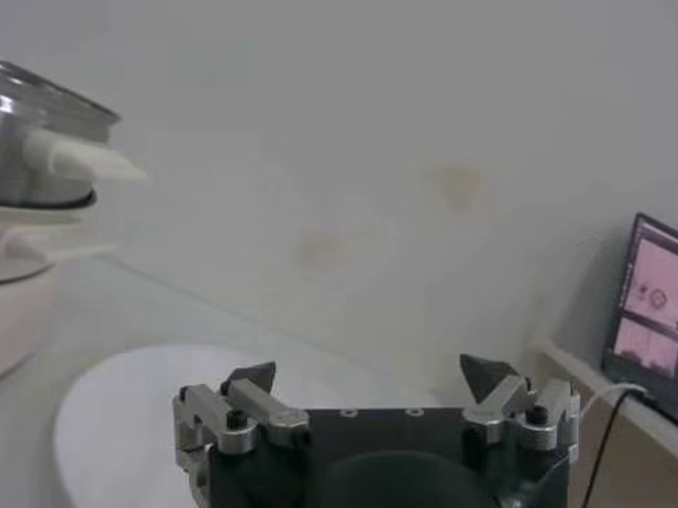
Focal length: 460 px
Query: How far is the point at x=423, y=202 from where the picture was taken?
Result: 70 centimeters
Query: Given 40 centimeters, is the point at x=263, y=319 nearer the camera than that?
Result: no
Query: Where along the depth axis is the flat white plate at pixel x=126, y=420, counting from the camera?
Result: 36 centimeters
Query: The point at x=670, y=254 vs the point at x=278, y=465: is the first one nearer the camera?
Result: no
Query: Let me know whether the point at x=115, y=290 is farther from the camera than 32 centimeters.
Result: yes
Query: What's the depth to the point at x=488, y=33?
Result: 67 centimeters
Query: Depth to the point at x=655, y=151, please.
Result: 72 centimeters
